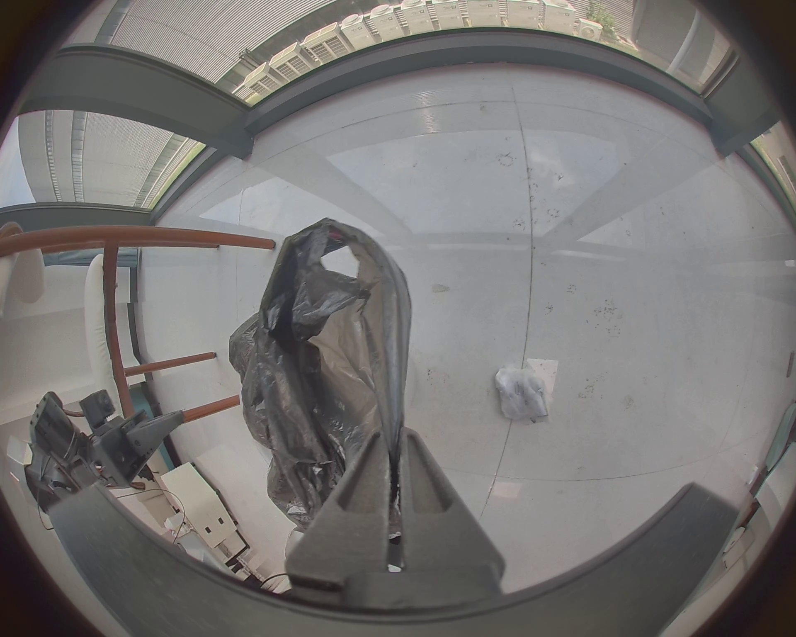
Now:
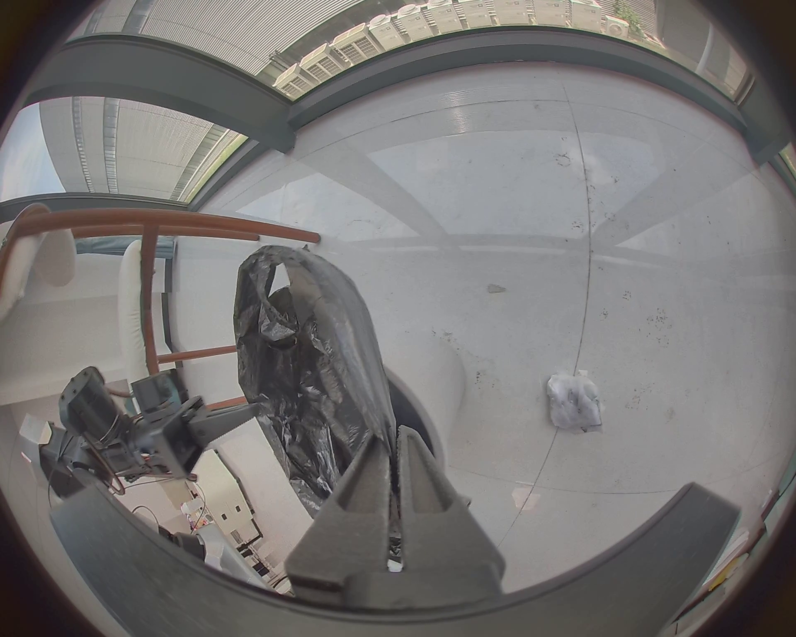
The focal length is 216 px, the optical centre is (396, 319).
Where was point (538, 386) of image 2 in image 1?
[488, 380]
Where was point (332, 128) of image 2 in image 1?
[288, 134]
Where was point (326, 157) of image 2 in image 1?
[282, 163]
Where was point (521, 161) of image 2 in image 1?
[465, 162]
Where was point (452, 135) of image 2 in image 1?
[399, 139]
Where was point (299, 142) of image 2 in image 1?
[257, 148]
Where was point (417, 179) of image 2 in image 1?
[365, 184]
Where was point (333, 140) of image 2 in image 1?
[289, 146]
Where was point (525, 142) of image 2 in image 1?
[469, 143]
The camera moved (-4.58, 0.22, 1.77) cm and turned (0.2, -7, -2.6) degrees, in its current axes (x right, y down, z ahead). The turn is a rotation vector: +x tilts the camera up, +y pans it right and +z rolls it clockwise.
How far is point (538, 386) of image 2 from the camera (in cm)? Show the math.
Same point in image 1: (488, 380)
Lens distortion: too large to triangulate
Depth ≈ 33.8 cm
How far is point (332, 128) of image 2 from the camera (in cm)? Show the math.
Same point in image 1: (288, 134)
Lens distortion: too large to triangulate
Depth ≈ 48.9 cm
